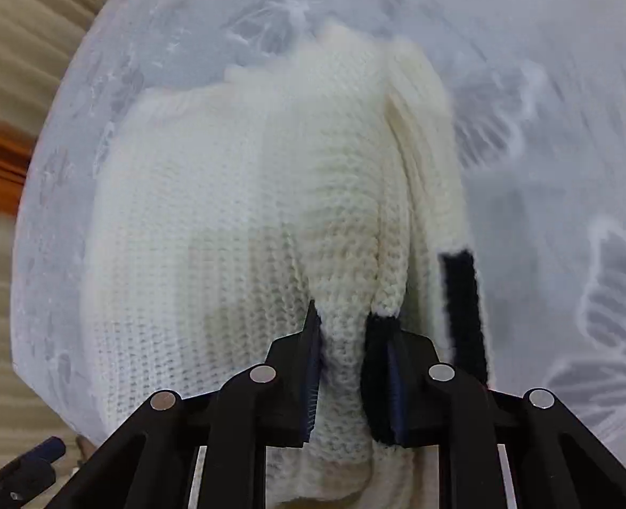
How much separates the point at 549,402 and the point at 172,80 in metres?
0.405

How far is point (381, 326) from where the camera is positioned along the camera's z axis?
109mm

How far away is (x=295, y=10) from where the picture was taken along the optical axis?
0.787 ft

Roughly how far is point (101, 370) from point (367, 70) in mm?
217

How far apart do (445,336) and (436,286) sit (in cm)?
1.8

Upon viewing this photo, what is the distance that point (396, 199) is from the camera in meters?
0.119

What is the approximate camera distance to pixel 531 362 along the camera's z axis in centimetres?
12.1

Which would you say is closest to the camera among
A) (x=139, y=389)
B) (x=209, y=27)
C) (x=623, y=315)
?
(x=623, y=315)

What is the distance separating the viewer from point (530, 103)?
13.7cm

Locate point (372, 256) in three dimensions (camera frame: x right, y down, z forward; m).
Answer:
(0.021, 0.001, 0.114)

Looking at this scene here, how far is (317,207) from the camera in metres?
0.122

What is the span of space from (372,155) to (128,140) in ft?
0.585

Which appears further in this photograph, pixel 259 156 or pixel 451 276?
pixel 259 156

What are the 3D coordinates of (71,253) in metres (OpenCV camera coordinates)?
(-0.338, 0.006, 0.369)

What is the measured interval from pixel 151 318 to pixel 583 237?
22.2 cm

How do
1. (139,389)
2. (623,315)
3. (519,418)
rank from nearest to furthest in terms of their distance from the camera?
(519,418), (623,315), (139,389)

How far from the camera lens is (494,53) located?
15.0cm

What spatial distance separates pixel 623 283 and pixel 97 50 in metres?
1.018

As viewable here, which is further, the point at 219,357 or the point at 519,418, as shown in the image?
the point at 219,357

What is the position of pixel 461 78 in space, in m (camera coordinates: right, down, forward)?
(0.084, -0.102, 0.159)

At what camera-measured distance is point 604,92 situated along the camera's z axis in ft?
0.373

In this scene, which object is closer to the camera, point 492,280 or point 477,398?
point 477,398

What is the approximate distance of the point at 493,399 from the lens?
0.071m
